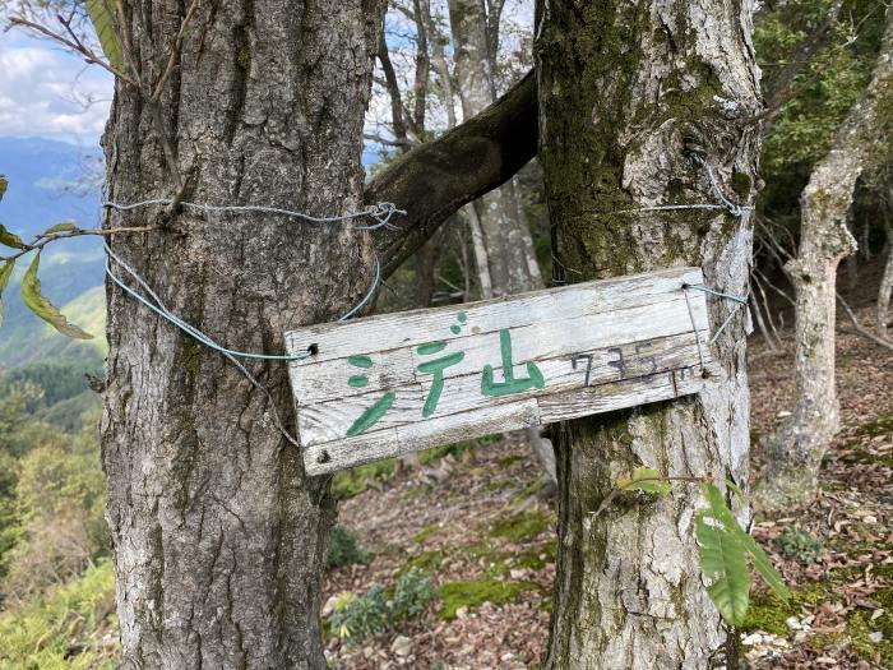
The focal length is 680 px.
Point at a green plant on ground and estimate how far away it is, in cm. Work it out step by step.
Location: (382, 606)
Endpoints: (329, 629), (433, 585)
Size in pixels = sqrt((433 - 329)^2 + (629 - 585)^2) = 113 px
Real size ≈ 29.8 cm
Depth = focal length * real size / size in pixels = 680 * 29.8 / 113 = 179.3 cm
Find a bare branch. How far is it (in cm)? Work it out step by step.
Location: (456, 171)
Endpoints: (376, 240), (535, 100)
Size in pixels = sqrt((535 - 376)^2 + (240 - 100)^2) = 212 px
Real size ≈ 26.9 cm
Depth = focal length * real size / size in pixels = 680 * 26.9 / 212 = 86.3 cm
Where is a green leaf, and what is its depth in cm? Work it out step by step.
Location: (745, 541)
Endpoints: (704, 485), (787, 599)
Size in pixels = sqrt((787 - 704)^2 + (599 - 485)^2) = 141 px
Real size ≈ 11.3 cm
Depth = focal length * real size / size in pixels = 680 * 11.3 / 141 = 54.5 cm
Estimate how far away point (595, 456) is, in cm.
79.6
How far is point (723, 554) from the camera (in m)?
0.54
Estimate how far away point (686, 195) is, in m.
0.76
